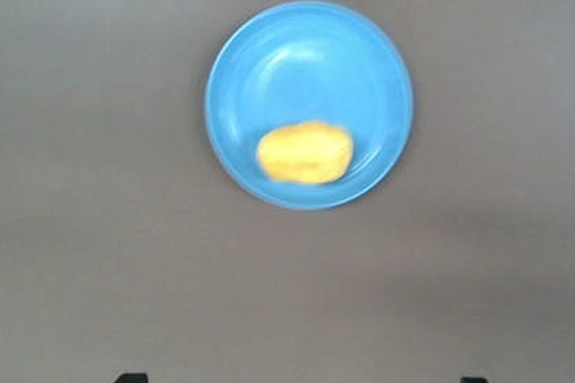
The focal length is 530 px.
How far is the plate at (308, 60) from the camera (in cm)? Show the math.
Actual size ≈ 20.0 cm
Opposite edges: (309, 2), (309, 209)
Size in pixels = 209 - 2 = 207 px
Distance = focal length · actual size / size in pixels = 530 · 20.0 / 207 = 51.2 cm
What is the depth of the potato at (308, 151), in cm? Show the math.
Actual size ≈ 9.0 cm
Opposite edges: (256, 151), (352, 151)
Size in pixels = 352 - 256 = 96 px
Distance = focal length · actual size / size in pixels = 530 · 9.0 / 96 = 49.7 cm
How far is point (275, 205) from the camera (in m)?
0.553
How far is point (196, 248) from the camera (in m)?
0.560
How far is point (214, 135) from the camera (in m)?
0.514
